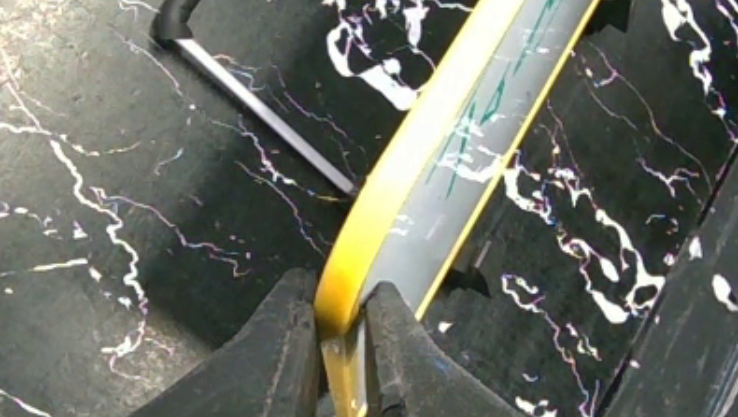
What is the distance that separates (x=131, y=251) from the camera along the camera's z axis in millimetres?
284

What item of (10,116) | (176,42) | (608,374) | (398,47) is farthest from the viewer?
(608,374)

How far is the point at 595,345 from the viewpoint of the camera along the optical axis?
15.39 inches

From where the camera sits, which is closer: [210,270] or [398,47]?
[210,270]

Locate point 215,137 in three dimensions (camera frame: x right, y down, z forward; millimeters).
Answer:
(-57, -27, 300)

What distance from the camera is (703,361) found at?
0.429 m

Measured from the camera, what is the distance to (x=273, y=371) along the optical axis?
0.098 meters

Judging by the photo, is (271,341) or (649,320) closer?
(271,341)

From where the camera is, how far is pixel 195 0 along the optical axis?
0.970ft

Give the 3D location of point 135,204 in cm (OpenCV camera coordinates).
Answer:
(-8.3, -0.1, 28.5)

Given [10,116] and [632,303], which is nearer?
[10,116]

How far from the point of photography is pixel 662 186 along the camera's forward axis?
16.40 inches

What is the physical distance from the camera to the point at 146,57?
28.8 centimetres

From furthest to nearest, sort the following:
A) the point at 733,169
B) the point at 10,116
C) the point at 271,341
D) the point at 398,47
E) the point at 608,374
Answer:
the point at 733,169, the point at 608,374, the point at 398,47, the point at 10,116, the point at 271,341

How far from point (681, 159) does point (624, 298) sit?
0.270 feet

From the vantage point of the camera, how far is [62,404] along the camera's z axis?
0.889 feet

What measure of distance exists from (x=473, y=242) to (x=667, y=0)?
17.8cm

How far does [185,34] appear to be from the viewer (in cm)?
29.3

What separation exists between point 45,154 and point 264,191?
8.0 cm

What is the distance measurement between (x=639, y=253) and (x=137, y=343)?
25.1 cm

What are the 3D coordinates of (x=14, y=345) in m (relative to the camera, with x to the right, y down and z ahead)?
(-0.117, 0.045, 0.264)
